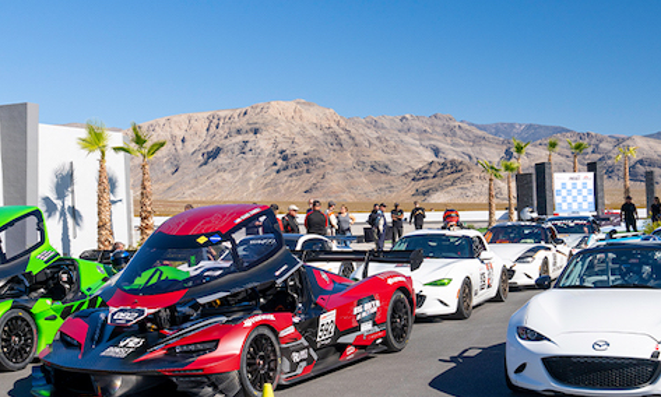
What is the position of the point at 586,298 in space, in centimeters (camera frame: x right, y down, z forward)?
(243, 95, 807)

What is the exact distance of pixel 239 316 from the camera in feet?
26.5

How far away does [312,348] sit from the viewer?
8.76 m

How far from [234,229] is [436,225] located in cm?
4774

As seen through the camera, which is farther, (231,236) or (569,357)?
(231,236)

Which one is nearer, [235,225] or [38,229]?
[235,225]

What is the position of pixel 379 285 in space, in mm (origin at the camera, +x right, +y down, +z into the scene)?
(599, 1070, 10407)

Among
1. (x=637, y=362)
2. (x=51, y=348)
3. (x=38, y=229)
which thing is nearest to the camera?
(x=637, y=362)

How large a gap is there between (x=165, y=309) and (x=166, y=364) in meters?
0.81

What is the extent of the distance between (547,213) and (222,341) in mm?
34299

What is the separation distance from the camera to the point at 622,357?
6.83 m

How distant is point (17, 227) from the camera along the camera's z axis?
11.0 metres

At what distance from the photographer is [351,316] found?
960 centimetres

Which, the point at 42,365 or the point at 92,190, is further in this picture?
the point at 92,190

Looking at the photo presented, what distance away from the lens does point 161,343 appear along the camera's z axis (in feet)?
24.8

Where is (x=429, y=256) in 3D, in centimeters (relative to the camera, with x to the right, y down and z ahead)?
(172, 101, 1477)

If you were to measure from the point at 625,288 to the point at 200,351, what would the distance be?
4.20m

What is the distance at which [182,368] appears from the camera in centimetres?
728

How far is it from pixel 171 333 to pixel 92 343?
2.51ft

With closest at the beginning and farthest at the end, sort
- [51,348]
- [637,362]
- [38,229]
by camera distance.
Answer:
[637,362] → [51,348] → [38,229]

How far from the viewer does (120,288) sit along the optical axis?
8312 mm

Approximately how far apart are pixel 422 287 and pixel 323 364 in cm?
454

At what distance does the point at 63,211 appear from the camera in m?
28.1
